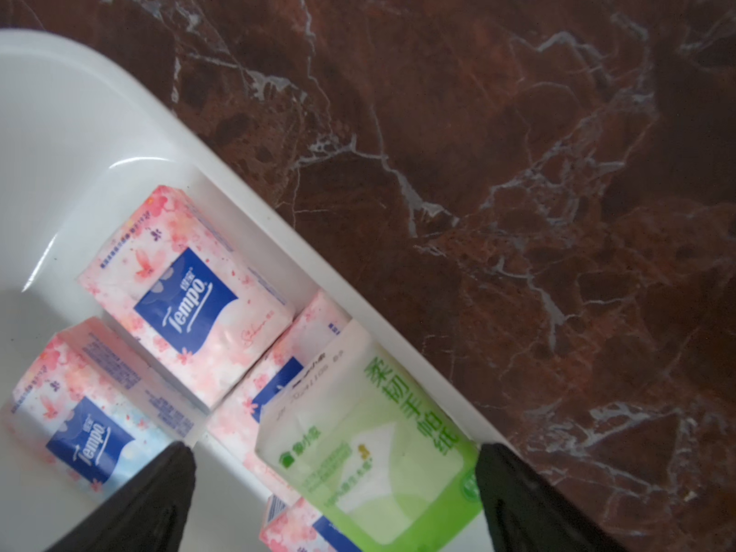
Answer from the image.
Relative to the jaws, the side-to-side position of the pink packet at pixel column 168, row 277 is 67 mm to the left.
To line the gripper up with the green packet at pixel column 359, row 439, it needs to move 7 mm to the right.
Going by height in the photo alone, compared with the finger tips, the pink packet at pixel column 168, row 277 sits higher.
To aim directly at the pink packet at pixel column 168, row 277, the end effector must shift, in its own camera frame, up.
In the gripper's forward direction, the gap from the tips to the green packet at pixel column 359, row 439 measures 5 mm.
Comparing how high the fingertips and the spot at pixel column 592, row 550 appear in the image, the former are higher.
